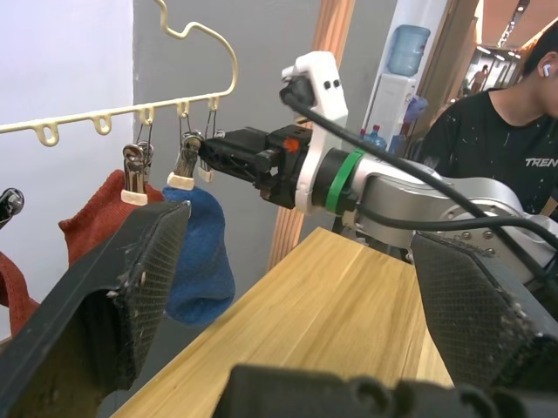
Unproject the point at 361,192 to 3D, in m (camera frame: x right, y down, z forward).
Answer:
(0.060, -0.013, 0.249)

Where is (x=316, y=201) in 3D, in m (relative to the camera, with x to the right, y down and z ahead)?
(0.029, -0.006, 0.261)

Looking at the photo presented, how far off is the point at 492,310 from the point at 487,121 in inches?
39.44

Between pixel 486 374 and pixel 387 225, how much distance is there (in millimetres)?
176

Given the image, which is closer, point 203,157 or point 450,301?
point 450,301

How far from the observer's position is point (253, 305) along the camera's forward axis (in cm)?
49.7

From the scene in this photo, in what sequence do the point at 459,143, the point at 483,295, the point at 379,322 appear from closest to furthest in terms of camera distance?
1. the point at 483,295
2. the point at 379,322
3. the point at 459,143

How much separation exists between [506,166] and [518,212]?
0.836 m

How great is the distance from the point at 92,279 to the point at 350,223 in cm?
21.8

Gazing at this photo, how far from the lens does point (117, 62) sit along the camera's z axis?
80.2 centimetres

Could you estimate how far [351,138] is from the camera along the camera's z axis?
8.29 inches

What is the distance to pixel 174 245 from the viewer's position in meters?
0.089

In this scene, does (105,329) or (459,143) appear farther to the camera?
(459,143)

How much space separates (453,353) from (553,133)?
106.5 cm

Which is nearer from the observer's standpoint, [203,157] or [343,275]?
[203,157]

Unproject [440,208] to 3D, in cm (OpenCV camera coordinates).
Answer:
(10.5, -0.1, 22.1)

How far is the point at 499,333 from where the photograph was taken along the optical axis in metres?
0.066

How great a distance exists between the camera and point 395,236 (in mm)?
249

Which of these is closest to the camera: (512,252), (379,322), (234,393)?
(234,393)

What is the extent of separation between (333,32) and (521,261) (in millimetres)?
367

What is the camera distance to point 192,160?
0.929 feet

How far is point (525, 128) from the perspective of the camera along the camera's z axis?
2.886ft

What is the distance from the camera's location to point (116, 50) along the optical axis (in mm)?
788
